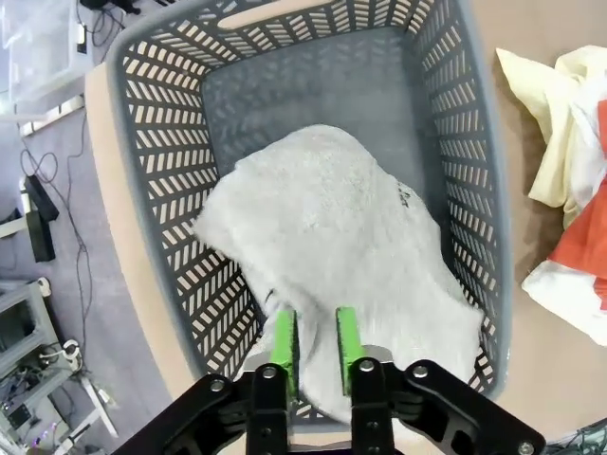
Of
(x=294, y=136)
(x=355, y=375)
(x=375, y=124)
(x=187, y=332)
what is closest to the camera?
(x=355, y=375)

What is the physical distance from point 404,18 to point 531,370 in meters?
0.396

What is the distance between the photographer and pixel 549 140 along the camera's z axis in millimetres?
225

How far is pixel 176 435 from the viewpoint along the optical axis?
76mm

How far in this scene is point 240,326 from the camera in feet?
1.008

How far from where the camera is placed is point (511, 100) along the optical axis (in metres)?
0.256

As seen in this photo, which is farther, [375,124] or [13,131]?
[13,131]

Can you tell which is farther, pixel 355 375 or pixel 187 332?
pixel 187 332

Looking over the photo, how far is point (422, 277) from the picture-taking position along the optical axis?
22.1 cm

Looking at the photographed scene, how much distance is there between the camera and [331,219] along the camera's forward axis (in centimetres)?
23.2

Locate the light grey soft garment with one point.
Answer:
[332, 227]

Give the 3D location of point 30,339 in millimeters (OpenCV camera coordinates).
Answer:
(-1450, 599, 1356)

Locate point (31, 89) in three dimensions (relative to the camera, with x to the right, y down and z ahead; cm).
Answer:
(-128.1, -65.9, 116.7)

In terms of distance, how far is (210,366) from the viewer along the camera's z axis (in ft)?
0.806

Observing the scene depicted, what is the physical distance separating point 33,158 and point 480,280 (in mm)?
1960

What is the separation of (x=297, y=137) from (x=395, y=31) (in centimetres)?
13.4

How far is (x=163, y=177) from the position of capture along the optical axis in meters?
0.230

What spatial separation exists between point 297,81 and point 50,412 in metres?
2.854
